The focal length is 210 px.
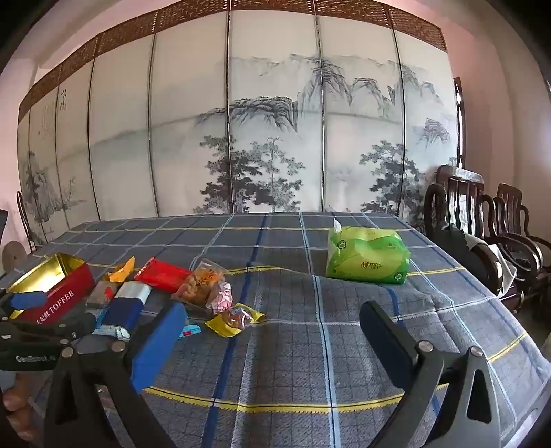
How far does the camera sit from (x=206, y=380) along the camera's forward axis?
162 mm

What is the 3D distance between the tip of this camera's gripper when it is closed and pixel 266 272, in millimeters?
198

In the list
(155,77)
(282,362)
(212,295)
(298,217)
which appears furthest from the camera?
(155,77)

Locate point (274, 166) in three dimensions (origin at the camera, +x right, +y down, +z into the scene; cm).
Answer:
(1.9, -37.1, 106.1)

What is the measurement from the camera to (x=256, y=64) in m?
0.820

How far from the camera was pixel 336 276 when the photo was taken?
0.314 metres

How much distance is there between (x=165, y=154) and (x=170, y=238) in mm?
792

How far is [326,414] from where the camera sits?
0.128m

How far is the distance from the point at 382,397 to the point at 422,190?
1.351m

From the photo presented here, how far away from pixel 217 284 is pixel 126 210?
125.1 cm

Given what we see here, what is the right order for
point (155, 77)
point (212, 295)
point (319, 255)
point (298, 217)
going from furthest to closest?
point (155, 77), point (298, 217), point (319, 255), point (212, 295)

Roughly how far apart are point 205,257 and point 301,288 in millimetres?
204

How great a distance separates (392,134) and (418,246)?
88.9cm

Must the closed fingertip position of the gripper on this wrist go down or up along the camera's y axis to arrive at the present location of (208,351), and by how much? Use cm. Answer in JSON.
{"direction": "down", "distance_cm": 8.5}

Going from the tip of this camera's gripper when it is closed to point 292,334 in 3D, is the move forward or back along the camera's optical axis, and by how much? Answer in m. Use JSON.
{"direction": "forward", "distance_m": 0.089}

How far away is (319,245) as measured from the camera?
438 millimetres

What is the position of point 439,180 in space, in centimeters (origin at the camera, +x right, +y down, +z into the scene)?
(106.9, -36.6, 99.3)

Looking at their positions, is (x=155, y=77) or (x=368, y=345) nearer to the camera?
(x=368, y=345)

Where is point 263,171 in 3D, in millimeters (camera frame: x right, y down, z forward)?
(-38, -347, 1064)

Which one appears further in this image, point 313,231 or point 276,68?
point 276,68

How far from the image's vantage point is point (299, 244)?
448 mm

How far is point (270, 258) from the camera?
39.1 centimetres

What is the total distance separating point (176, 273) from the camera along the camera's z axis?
310mm

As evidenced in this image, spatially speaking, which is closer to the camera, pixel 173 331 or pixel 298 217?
pixel 173 331

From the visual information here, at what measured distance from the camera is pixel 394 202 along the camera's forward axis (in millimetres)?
1126

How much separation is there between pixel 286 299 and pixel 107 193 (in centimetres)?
140.7

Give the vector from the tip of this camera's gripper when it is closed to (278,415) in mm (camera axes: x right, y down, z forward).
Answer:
(5, 110, 1)
